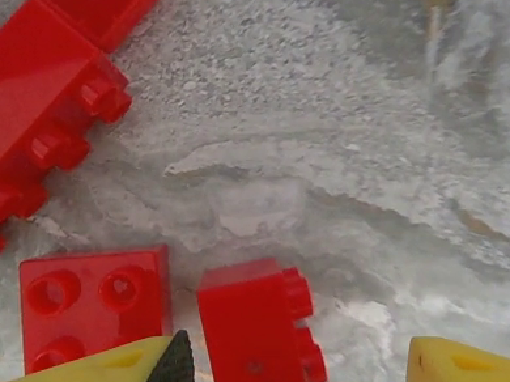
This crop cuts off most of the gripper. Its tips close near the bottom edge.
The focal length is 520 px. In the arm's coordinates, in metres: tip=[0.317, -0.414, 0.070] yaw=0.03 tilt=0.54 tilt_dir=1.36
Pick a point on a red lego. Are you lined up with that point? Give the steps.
Red lego: at (266, 360)
Spot straight below the gripper: (285, 341)
Offset right in the image ≈ -0.004 m
Offset up in the image ≈ -0.003 m
Image right, in the arm's axes = (cos(yaw), sin(yaw)) = (cos(0.03), sin(0.03)) = (1.000, 0.030)
Image up, in the arm's axes = (-sin(yaw), cos(yaw)) = (-0.030, 1.000)
Move = offset right × image right + offset up × image up = -0.004 × (1.000, 0.030) + (-0.003) × (-0.030, 1.000) = (-0.004, -0.003) m
Target = tip + move = (0.317, -0.414) + (-0.004, -0.003) = (0.313, -0.417) m
Distance to move = √((-0.004)² + (-0.003)²) = 0.005 m
Lined up (within 0.02 m)? 0.005 < 0.02, so yes
